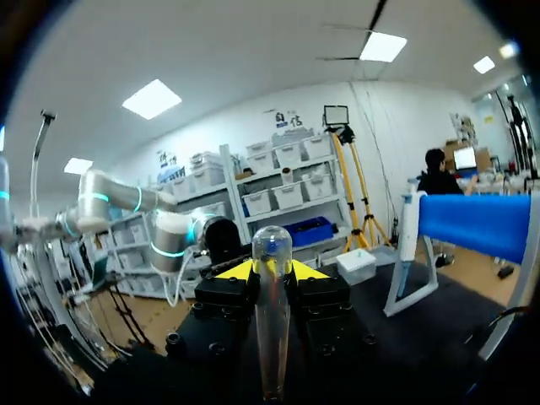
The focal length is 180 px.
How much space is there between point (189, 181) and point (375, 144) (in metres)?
2.588

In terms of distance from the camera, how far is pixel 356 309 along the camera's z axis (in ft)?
1.153

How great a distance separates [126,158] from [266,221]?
3.094 m

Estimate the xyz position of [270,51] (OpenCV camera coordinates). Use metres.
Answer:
(-0.034, -1.605, 1.473)

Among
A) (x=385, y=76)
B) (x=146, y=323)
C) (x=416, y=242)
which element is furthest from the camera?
(x=385, y=76)

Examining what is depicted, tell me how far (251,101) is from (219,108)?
501 millimetres

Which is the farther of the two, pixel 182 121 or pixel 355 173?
pixel 182 121

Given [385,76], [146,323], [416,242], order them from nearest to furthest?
[416,242] < [146,323] < [385,76]

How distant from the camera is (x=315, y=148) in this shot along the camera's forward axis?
1803 mm

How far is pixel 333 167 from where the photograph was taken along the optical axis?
2.100 m

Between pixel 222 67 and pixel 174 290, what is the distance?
120.17 inches

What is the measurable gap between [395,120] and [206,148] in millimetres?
3044

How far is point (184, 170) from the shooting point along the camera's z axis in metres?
2.485

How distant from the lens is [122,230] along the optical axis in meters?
2.143

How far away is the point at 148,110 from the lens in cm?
172.5

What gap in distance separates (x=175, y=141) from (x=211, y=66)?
58.26 inches

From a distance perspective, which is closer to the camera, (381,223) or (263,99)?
(381,223)

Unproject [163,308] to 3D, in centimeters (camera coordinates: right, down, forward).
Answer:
(-153.2, 154.8, 175.7)

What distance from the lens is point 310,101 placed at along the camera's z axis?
2.332m

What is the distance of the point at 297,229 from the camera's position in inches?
82.51

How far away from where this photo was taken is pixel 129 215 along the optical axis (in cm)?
200.7

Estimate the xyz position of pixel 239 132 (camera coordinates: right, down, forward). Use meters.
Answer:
(-0.494, -0.924, 2.419)

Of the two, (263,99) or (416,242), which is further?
(263,99)
